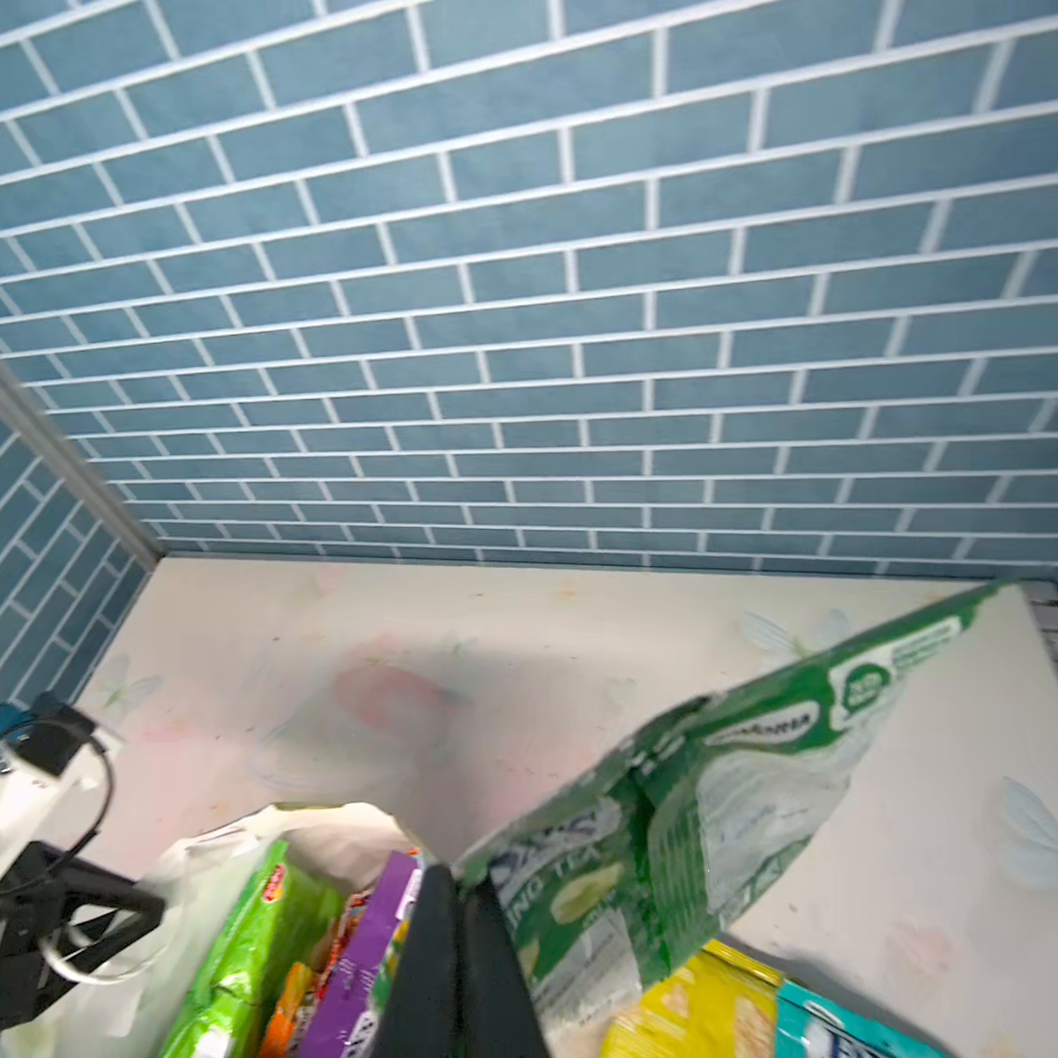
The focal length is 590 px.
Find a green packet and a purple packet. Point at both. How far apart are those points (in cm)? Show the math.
Green packet: pixel (285, 912), depth ≈ 39.3 cm
Purple packet: pixel (343, 1023), depth ≈ 35.2 cm
Difference in the image plane ≈ 5.9 cm
Depth difference = 39.3 − 35.2 = 4.1 cm
Distance = √(difference in the image plane² + depth difference²) = √(5.9² + 4.1²) = 7.2 cm
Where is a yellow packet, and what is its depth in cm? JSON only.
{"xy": [708, 1011], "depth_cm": 44.9}
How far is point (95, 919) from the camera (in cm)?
34.2
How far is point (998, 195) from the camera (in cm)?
38.5
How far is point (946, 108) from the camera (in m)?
0.361
